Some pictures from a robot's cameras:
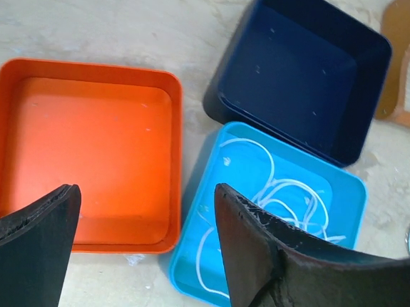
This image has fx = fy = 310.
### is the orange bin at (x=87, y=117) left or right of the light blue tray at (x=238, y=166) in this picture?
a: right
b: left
b

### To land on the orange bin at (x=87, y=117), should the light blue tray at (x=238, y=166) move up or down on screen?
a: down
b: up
b

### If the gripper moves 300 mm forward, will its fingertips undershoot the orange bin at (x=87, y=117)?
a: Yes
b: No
b

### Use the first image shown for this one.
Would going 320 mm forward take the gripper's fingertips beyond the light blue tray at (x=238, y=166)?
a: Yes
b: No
a

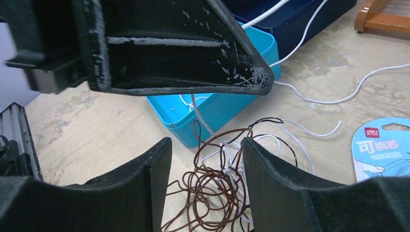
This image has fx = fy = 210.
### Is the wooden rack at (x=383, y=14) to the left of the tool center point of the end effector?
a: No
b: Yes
a

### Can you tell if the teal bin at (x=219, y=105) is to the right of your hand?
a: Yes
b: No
a

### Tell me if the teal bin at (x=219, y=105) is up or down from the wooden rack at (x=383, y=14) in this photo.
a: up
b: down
b

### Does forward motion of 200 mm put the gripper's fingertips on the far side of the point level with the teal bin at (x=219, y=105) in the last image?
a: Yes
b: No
a

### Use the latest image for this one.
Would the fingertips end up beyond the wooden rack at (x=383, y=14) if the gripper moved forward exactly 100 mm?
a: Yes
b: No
b

